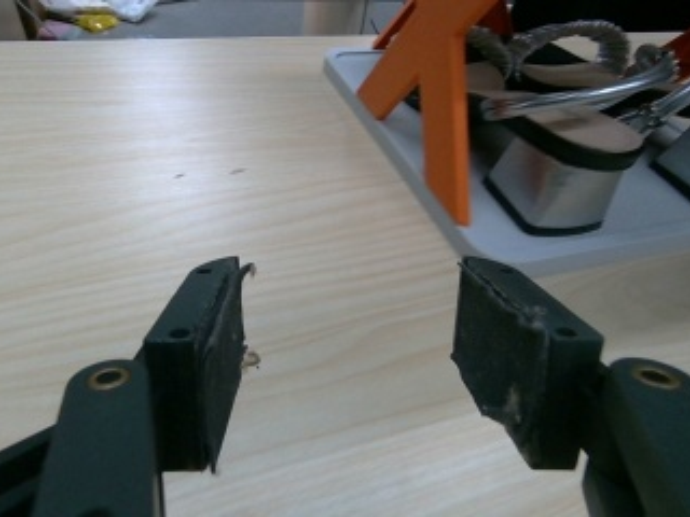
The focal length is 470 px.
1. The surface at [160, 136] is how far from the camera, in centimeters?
The camera is 28.2 cm from the surface at [160, 136].
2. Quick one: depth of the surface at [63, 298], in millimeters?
189 mm, roughly.
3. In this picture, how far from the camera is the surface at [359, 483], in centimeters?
Around 15.6 cm.
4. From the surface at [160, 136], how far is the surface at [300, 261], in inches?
About 5.2 in apart.
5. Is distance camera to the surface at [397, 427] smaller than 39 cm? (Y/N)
Y.
